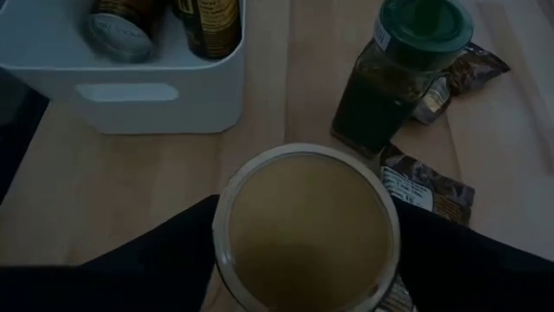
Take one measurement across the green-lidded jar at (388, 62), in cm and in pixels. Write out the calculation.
Real span: about 3.9 cm
Opposite edges: (367, 46), (425, 91)
Apparent span = sqrt((425 - 367)^2 + (91 - 46)^2) = 73 px
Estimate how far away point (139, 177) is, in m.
0.208
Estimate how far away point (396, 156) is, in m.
0.207
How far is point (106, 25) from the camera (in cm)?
20.8
